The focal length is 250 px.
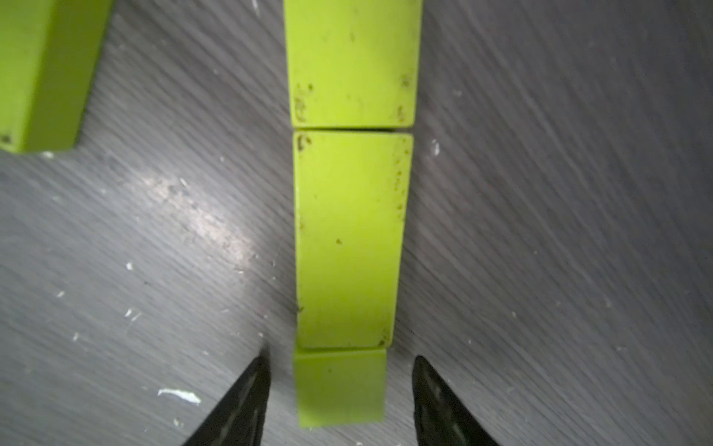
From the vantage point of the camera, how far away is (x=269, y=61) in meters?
0.066

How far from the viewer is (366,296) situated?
7.2 cm

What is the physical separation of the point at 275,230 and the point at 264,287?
0.065 feet

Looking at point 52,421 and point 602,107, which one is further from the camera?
point 52,421

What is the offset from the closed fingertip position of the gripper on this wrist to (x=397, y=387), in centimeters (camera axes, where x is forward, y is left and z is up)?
(0.3, -2.0, -0.9)

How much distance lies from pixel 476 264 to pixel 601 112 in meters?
0.055

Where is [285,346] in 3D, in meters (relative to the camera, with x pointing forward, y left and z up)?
(0.093, 0.022, -0.042)

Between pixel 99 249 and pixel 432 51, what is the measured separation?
0.115 metres

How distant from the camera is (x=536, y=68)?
70 mm

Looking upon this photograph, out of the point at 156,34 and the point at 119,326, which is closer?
the point at 156,34

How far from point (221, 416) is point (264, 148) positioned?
2.71 inches

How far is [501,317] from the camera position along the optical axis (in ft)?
0.300

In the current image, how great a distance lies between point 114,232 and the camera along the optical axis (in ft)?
0.256

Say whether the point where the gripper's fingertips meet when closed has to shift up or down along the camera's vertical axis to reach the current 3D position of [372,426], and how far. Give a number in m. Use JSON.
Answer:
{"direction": "down", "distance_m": 0.029}

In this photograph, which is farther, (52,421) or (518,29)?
(52,421)

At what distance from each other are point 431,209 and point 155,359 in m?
0.111

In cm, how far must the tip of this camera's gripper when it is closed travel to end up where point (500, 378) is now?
6.2

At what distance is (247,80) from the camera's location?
68 millimetres

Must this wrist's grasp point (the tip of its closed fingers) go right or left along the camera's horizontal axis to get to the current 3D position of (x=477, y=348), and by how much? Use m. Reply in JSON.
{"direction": "right", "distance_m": 0.050}

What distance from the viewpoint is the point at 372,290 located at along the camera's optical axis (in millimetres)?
71

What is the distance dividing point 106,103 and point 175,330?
0.227ft

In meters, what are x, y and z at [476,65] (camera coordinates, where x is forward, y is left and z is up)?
(0.069, -0.036, 0.041)

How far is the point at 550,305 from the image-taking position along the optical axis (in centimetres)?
9.1

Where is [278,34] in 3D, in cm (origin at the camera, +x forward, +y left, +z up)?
(6.5, 1.7, 4.6)

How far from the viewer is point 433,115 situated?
0.237 ft
